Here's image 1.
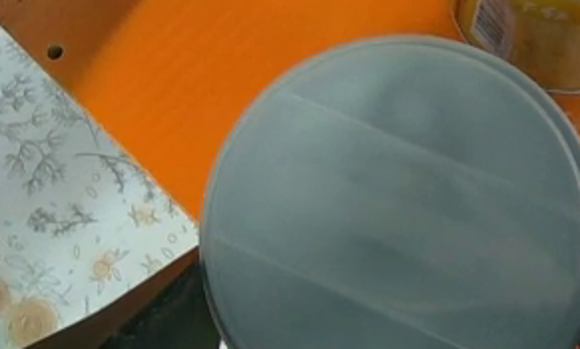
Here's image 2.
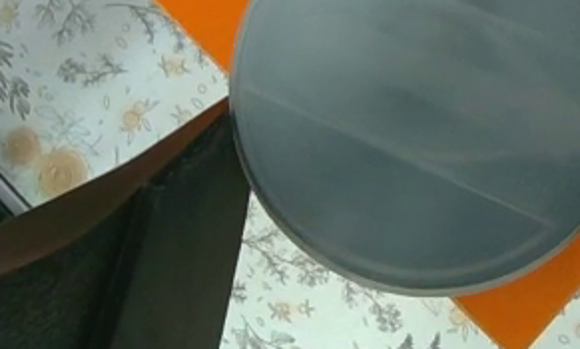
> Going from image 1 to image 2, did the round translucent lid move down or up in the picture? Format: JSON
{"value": "up"}
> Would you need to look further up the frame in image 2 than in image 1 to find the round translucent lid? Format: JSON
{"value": "yes"}
